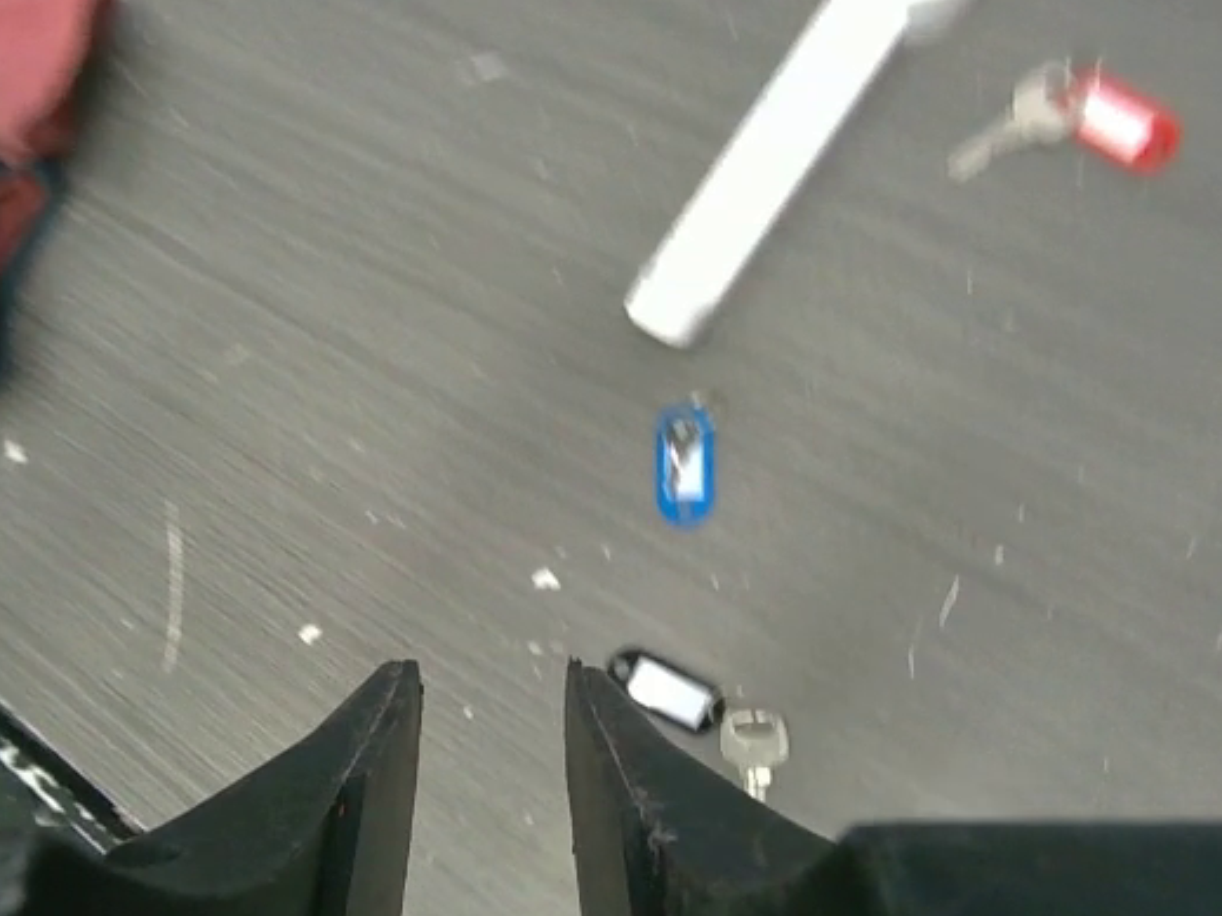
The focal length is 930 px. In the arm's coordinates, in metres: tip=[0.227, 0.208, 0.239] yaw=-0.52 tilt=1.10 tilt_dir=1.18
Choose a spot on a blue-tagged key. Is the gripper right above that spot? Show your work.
Blue-tagged key: pixel (686, 432)
Going straight down, the gripper lands at: (637, 734)
Error right in the image ≈ 0.025 m
Error up in the image ≈ 0.120 m
Image right, in the arm's axes = (cos(yaw), sin(yaw)) = (cos(-0.52), sin(-0.52)) = (0.868, -0.497)
Image up, in the arm's axes = (-sin(yaw), cos(yaw)) = (0.497, 0.868)
Move = error right × image right + error up × image up = 0.025 × (0.868, -0.497) + 0.120 × (0.497, 0.868) = (0.081, 0.092) m
New position = tip + move = (0.227, 0.208) + (0.081, 0.092) = (0.308, 0.300) m
Length of the move = √(0.081² + 0.092²) = 0.123 m
Lined up (within 0.02 m)? 0.123 ≥ 0.02, so no
